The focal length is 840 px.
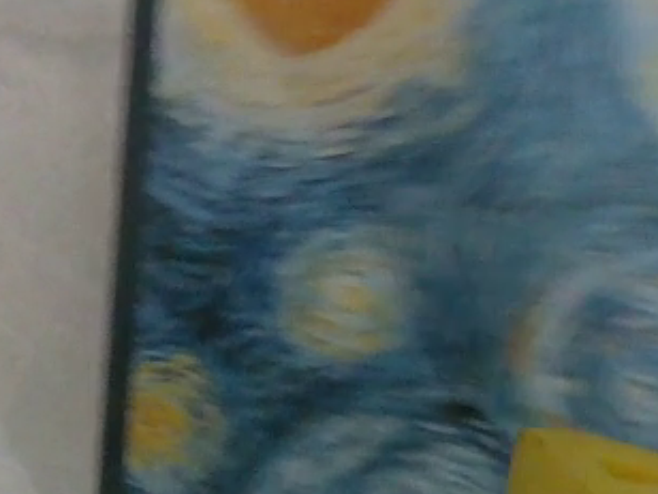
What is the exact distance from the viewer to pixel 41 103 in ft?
0.523

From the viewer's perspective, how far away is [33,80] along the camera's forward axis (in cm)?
15.8

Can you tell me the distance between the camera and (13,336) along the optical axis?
171mm

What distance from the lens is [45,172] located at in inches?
6.42

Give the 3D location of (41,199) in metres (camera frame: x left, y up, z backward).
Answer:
(0.058, 0.009, -0.164)

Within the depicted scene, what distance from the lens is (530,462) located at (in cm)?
9.3

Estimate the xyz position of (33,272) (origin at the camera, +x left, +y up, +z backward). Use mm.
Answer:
(61, -5, -168)

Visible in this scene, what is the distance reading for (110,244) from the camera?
6.61 inches

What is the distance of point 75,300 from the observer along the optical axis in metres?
0.170

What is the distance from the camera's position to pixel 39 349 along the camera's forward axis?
172 millimetres

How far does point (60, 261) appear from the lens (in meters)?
0.168

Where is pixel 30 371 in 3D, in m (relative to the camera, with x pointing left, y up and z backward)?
(0.062, -0.026, -0.173)
